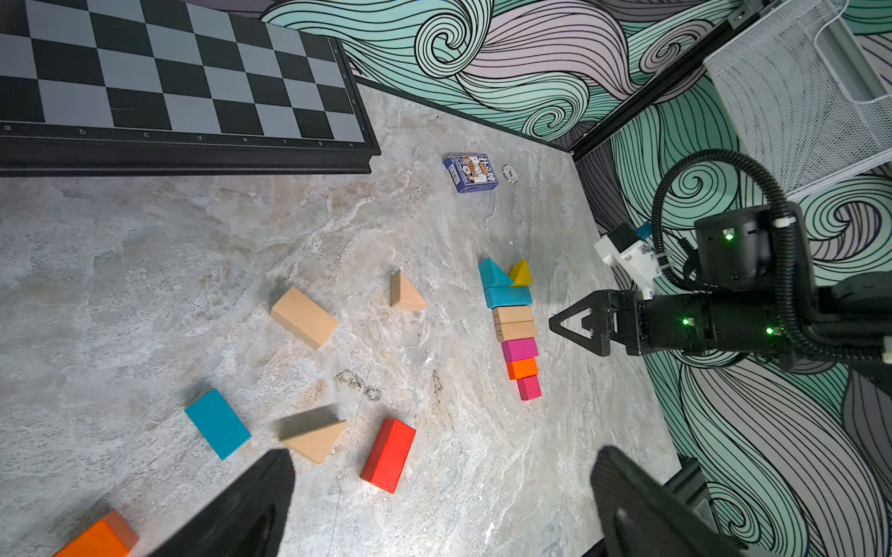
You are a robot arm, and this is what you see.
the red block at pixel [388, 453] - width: 0.04 m
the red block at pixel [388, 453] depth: 0.31 m
